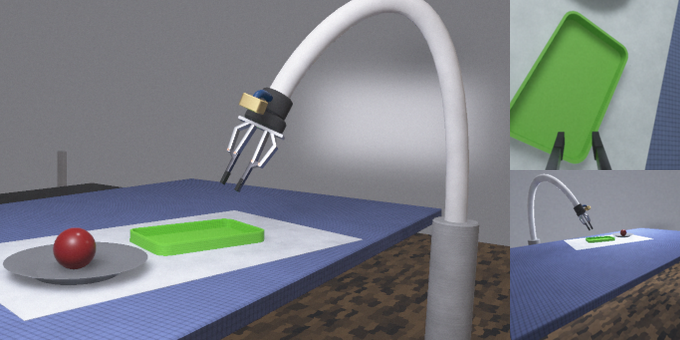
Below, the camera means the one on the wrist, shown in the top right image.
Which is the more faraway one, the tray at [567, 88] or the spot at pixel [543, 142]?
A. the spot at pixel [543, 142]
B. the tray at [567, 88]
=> B
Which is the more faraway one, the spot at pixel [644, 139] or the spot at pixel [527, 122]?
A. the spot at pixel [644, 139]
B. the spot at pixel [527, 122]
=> A
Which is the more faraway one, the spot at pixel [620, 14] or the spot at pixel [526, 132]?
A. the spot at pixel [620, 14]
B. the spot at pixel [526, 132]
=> A
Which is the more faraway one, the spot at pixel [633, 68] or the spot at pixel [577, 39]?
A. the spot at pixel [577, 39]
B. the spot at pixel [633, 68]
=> B
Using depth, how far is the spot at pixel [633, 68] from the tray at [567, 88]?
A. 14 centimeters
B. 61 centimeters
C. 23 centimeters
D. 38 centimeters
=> A
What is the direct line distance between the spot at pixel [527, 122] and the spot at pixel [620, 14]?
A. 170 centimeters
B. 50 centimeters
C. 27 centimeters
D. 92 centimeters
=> C
